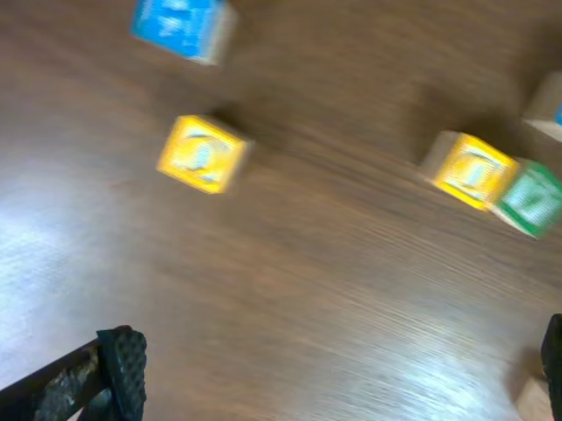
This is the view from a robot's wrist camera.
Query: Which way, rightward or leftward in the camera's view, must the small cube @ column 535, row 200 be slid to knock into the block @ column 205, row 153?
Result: Leftward
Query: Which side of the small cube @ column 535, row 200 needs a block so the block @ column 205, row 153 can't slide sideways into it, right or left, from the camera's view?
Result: Left
